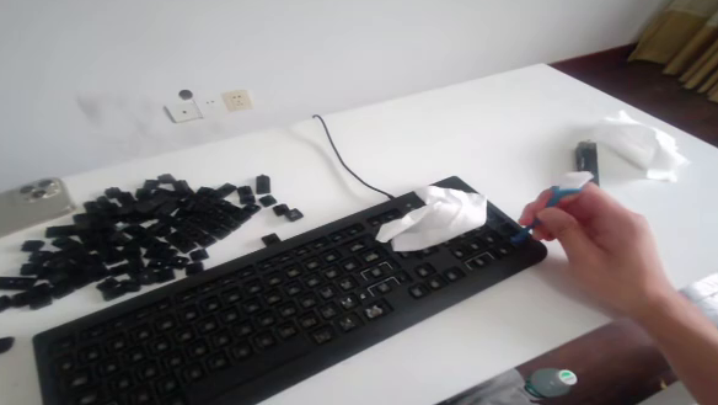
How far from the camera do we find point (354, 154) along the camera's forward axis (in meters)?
0.473

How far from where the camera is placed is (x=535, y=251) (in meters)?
0.351

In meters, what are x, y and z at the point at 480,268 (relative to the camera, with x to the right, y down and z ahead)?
(0.111, 0.080, 0.343)

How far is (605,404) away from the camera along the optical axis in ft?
2.740

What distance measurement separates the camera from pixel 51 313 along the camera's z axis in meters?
0.331

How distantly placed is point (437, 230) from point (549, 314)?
130mm

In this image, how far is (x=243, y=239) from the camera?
0.388m

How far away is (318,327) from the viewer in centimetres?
30.2

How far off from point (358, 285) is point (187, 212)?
21.5 centimetres

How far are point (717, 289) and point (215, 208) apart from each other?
141.2cm

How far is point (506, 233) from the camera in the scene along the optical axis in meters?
0.364

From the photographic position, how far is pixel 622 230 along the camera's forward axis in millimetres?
276

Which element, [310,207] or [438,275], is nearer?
[438,275]

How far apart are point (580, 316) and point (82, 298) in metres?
0.438

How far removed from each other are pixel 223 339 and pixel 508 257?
0.866 feet

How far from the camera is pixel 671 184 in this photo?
0.430 m

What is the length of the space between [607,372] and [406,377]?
2.936 ft

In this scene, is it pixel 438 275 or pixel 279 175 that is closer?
pixel 438 275

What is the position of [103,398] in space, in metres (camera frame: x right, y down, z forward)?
(-0.186, 0.189, 0.269)

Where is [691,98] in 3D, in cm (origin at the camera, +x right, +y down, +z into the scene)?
(155.9, -63.9, 180.0)
